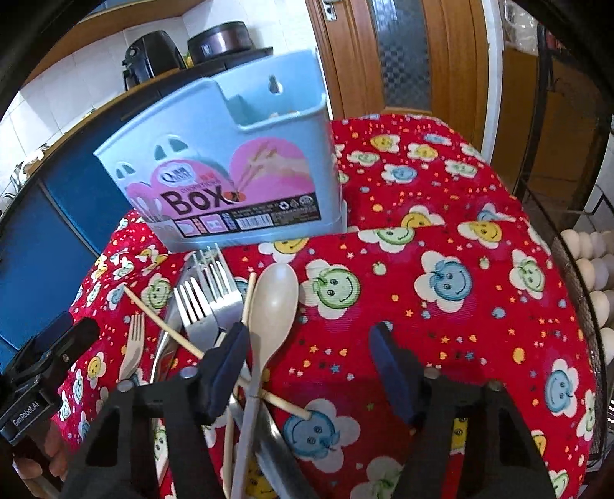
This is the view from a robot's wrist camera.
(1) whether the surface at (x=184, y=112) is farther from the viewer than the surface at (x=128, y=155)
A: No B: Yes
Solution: A
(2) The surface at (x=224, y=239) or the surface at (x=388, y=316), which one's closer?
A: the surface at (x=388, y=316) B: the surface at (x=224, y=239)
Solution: A
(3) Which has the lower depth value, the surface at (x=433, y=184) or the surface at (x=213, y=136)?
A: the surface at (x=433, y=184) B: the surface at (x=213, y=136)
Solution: B
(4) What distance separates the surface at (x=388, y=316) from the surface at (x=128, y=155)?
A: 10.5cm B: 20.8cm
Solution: B
